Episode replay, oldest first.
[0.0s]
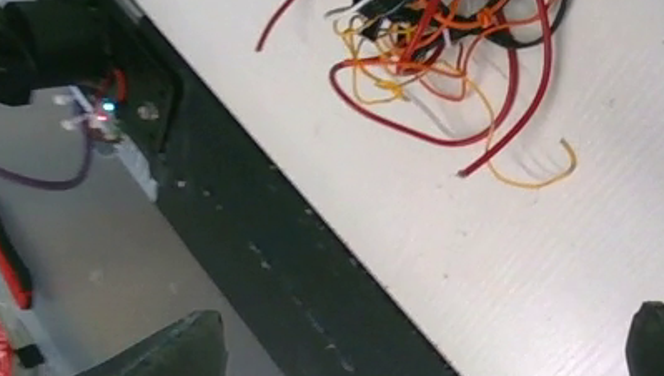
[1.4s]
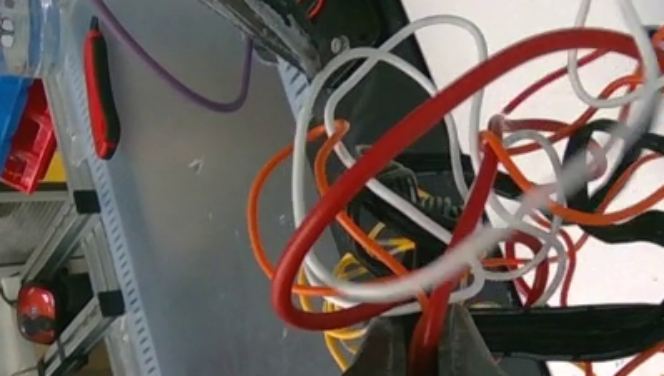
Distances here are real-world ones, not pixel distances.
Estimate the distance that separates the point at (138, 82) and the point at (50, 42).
0.209 metres.

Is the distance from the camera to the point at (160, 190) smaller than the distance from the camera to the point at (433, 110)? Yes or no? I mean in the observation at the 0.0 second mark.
No.

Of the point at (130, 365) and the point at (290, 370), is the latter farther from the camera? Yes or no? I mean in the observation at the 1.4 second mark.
No.

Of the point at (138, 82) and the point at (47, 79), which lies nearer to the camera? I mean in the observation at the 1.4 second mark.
The point at (138, 82).

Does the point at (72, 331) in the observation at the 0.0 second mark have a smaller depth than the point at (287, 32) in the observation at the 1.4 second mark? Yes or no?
No.

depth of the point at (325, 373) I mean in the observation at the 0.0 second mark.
0.476 metres.

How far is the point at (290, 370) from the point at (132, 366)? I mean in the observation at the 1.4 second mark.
0.307 metres.

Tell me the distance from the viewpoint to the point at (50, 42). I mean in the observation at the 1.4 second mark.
0.911 metres.

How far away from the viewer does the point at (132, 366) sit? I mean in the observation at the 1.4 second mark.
0.809 metres.

